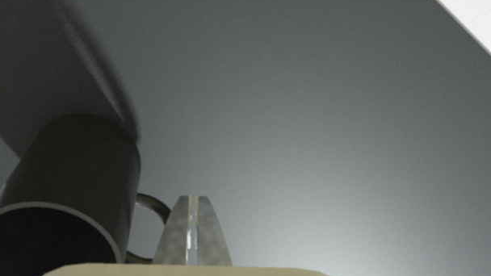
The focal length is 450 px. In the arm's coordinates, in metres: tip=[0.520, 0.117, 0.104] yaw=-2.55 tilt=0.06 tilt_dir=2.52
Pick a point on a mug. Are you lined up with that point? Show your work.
Mug: pixel (74, 181)
Where the gripper would land: (191, 67)
Gap right in the picture ~ -0.065 m
Gap up in the picture ~ -0.039 m
Picture right, in the arm's axes = (cos(yaw), sin(yaw)) = (cos(-2.55), sin(-2.55)) = (-0.830, -0.558)
Picture up, in the arm's axes = (-sin(yaw), cos(yaw)) = (0.558, -0.830)
Move = gap right * picture right + gap up * picture up = -0.065 * (-0.830, -0.558) + (-0.039) * (0.558, -0.830) = (0.032, 0.069) m
New position = tip + move = (0.520, 0.117) + (0.032, 0.069) = (0.552, 0.186) m
Length of the move = sqrt(0.032**2 + 0.069**2) = 0.076 m
Lined up (within 0.02 m)? 0.076 >= 0.02, so no
